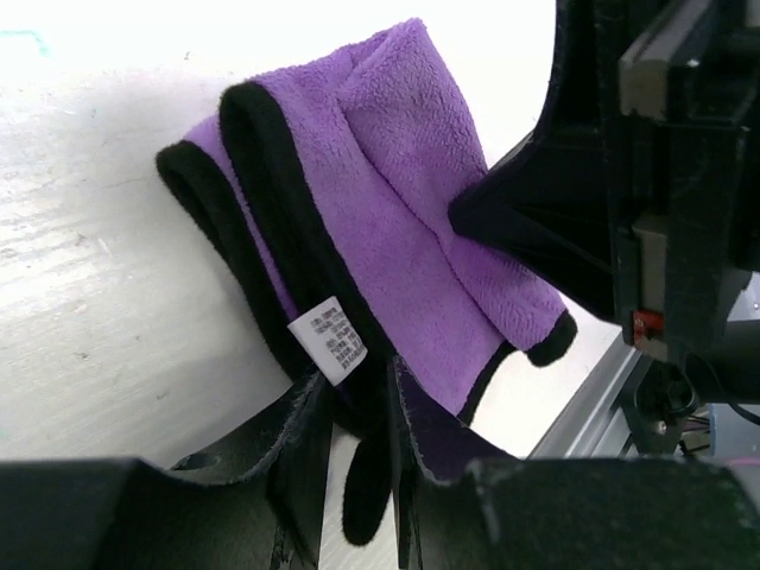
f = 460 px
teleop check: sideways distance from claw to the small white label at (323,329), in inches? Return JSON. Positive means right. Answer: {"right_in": -0.5}
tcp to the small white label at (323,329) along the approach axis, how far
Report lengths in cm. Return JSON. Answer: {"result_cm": 0.5}
